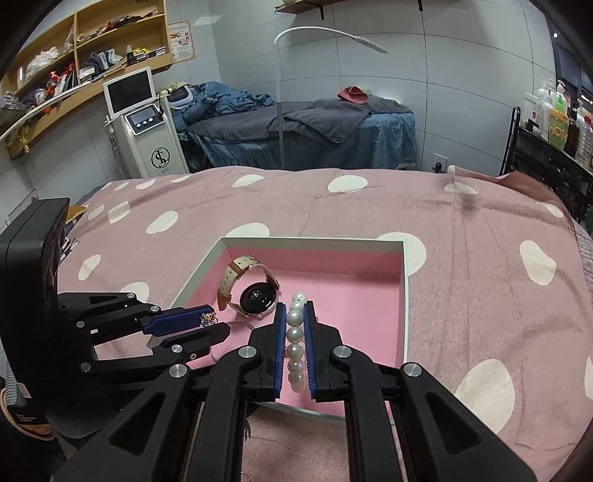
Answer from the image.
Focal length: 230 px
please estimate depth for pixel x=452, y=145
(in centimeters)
91.6 cm
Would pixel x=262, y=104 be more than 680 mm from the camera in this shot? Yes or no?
Yes
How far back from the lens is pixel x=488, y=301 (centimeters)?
15.4 cm
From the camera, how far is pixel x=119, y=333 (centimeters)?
11.2 cm
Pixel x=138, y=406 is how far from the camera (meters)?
0.044 m
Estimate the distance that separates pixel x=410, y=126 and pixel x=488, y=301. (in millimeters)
954 mm
